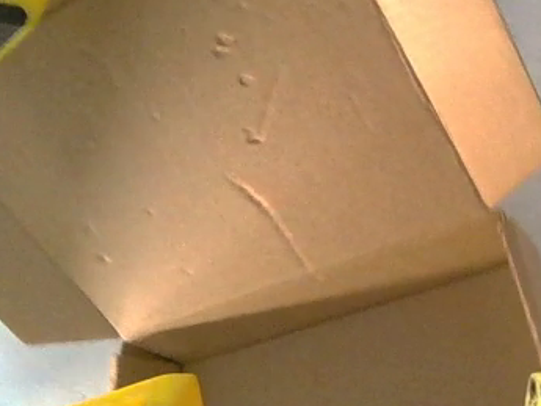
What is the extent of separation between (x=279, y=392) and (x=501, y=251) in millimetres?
120

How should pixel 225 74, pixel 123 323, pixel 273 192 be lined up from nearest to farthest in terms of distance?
1. pixel 225 74
2. pixel 273 192
3. pixel 123 323

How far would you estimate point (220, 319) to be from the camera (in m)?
0.289

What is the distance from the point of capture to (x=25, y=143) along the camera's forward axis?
259mm

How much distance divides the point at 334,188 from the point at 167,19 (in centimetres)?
8.4

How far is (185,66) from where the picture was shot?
0.725 ft

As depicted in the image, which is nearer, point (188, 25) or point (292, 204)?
point (188, 25)

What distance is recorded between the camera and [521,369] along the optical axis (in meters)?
0.227

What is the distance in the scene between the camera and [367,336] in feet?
0.885

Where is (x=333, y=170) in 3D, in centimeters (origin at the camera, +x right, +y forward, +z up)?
(2.3, 22.8, 1.2)

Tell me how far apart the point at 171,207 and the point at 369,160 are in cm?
8.6

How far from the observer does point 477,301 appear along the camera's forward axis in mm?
246

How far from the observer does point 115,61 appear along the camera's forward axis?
0.227 meters

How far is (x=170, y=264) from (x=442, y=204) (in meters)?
0.122

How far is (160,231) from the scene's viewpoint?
267 millimetres

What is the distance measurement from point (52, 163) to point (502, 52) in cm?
18.1

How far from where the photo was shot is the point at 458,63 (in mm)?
201

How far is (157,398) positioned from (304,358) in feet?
0.683

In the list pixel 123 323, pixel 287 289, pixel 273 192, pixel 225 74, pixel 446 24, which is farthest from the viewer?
pixel 123 323

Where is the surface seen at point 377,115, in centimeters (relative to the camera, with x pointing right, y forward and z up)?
(3.7, 21.0, 3.1)

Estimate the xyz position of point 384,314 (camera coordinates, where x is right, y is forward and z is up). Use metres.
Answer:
(0.050, 0.268, -0.049)

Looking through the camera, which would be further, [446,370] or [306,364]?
[306,364]

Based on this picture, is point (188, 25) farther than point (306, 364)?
No
